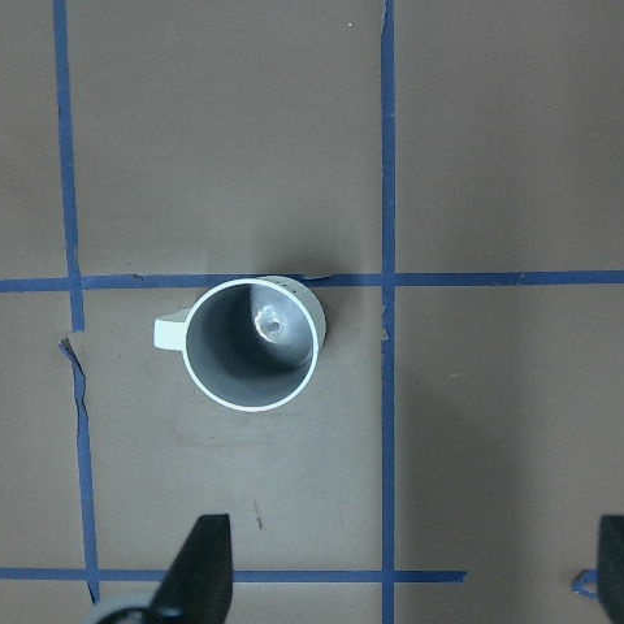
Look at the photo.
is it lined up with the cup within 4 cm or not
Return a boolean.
false
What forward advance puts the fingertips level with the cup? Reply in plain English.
Around 30.4 cm to go.
